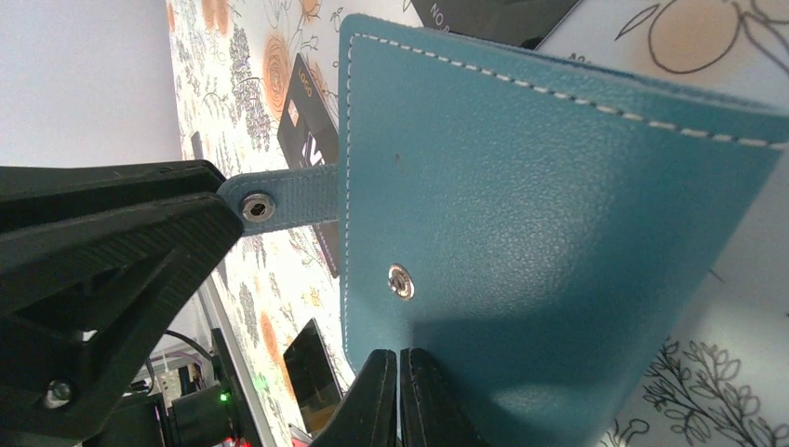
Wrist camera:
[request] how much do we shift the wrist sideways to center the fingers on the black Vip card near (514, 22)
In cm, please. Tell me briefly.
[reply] Roughly 2.2 cm right for the black Vip card near (514, 22).
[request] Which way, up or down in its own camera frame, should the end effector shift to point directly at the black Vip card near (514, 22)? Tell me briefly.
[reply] In the picture, up.
